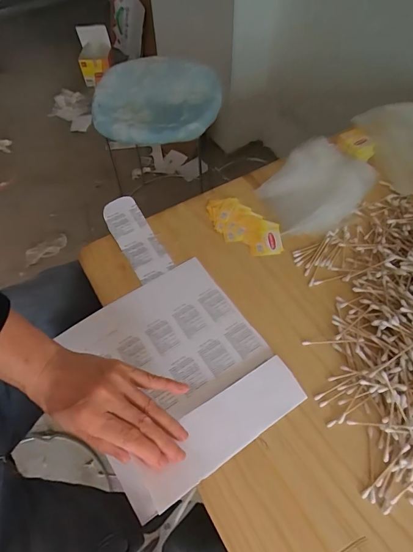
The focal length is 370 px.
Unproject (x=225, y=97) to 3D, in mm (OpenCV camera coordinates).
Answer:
(59, -542, 1136)

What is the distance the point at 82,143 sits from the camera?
133.1 cm

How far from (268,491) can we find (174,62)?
0.900 metres

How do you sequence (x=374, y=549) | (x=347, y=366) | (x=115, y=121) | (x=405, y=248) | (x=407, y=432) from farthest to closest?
(x=115, y=121) → (x=405, y=248) → (x=347, y=366) → (x=407, y=432) → (x=374, y=549)

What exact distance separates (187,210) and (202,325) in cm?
18.4

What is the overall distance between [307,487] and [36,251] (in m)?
0.997

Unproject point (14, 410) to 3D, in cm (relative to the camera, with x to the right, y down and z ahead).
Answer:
(-22.7, 15.8, 44.0)

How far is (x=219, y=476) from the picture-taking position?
377 mm

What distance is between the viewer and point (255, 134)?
1241mm

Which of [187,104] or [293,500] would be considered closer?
[293,500]

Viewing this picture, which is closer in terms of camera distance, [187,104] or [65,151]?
[187,104]

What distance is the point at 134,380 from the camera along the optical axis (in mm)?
355

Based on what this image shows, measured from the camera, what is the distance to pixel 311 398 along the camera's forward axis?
0.421m

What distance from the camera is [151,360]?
44.5 cm

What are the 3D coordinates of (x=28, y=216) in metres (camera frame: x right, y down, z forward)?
(-0.561, -0.188, 1.176)

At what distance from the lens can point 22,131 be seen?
136.0cm

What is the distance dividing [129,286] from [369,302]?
309mm

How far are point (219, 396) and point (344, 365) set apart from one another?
0.494 feet

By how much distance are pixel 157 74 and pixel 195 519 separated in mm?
862

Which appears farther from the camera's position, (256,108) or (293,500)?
(256,108)

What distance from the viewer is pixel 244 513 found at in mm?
366

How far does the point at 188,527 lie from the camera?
0.404 metres

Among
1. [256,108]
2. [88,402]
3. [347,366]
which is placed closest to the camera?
[88,402]
